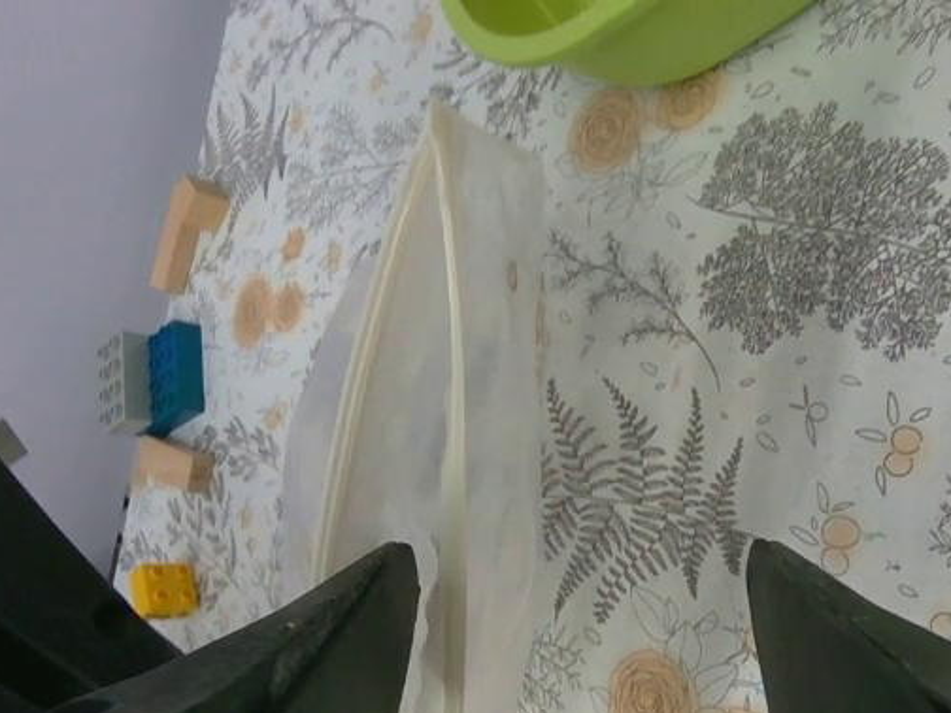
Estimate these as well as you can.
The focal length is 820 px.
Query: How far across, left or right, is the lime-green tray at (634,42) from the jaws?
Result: right: 1.7 centimetres
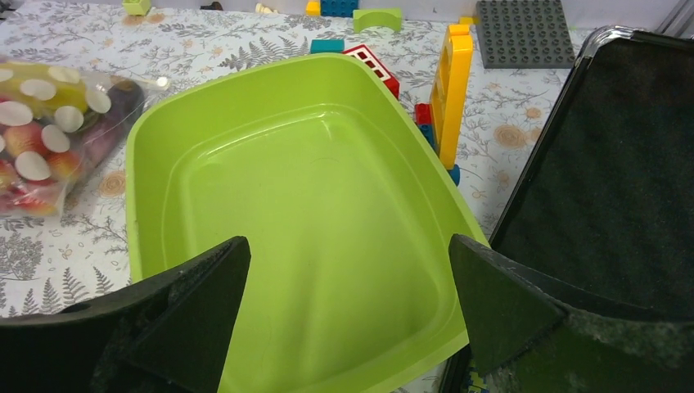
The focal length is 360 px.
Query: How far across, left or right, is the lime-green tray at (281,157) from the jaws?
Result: left: 8.5 centimetres
